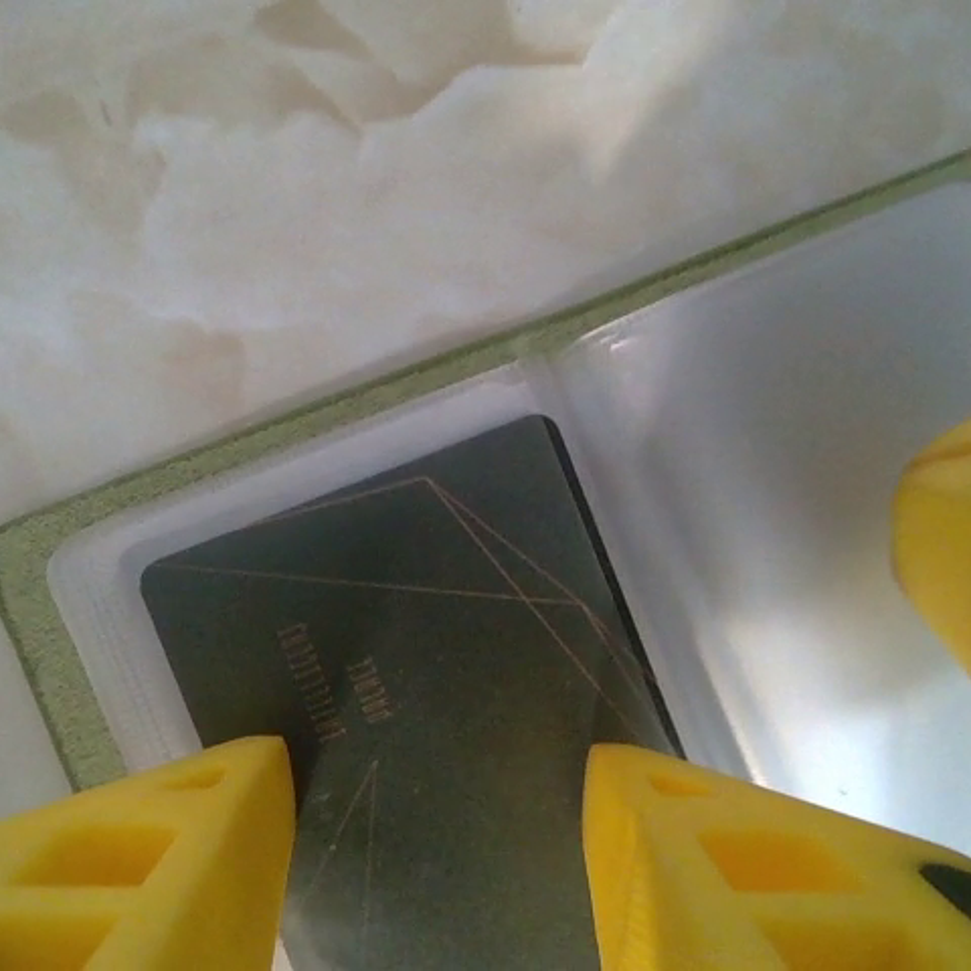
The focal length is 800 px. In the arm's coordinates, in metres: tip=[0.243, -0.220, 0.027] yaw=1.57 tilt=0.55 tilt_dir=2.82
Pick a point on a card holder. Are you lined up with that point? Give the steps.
Card holder: pixel (25, 607)
Going straight down, the gripper lands at: (431, 772)
Error right in the picture ≈ -0.051 m
Error up in the picture ≈ 0.019 m
Picture right, in the arm's axes = (cos(yaw), sin(yaw)) = (cos(1.57), sin(1.57)) = (0.001, 1.000)
Picture up, in the arm's axes = (-sin(yaw), cos(yaw)) = (-1.000, 0.001)
Move = error right × picture right + error up × picture up = -0.051 × (0.001, 1.000) + 0.019 × (-1.000, 0.001) = (-0.019, -0.051) m
New position = tip + move = (0.243, -0.220) + (-0.019, -0.051) = (0.224, -0.271) m
Length of the move = √((-0.019)² + (-0.051)²) = 0.054 m
Lined up (within 0.02 m)? 0.054 ≥ 0.02, so no
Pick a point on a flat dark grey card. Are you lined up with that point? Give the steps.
Flat dark grey card: pixel (385, 628)
Going straight down, the gripper lands at: (431, 772)
Error right in the picture ≈ -0.006 m
Error up in the picture ≈ 0.017 m
Picture right, in the arm's axes = (cos(yaw), sin(yaw)) = (cos(1.57), sin(1.57)) = (0.001, 1.000)
Picture up, in the arm's axes = (-sin(yaw), cos(yaw)) = (-1.000, 0.001)
Move = error right × picture right + error up × picture up = -0.006 × (0.001, 1.000) + 0.017 × (-1.000, 0.001) = (-0.017, -0.006) m
New position = tip + move = (0.243, -0.220) + (-0.017, -0.006) = (0.226, -0.226) m
Length of the move = √((-0.017)² + (-0.006)²) = 0.018 m
Lined up (within 0.02 m)? 0.018 < 0.02, so yes
